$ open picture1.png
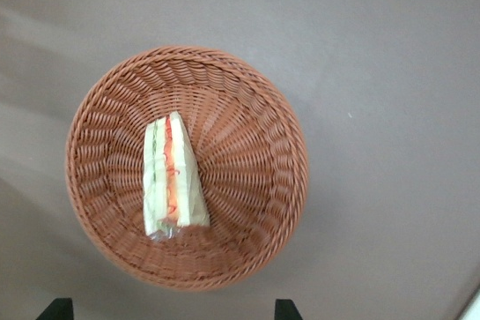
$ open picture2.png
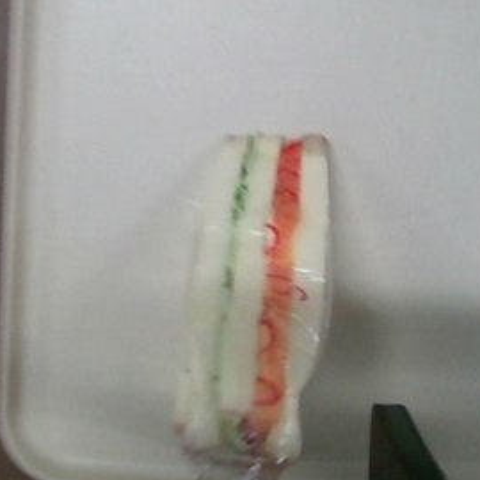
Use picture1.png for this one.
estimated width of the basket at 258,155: 11.4 in
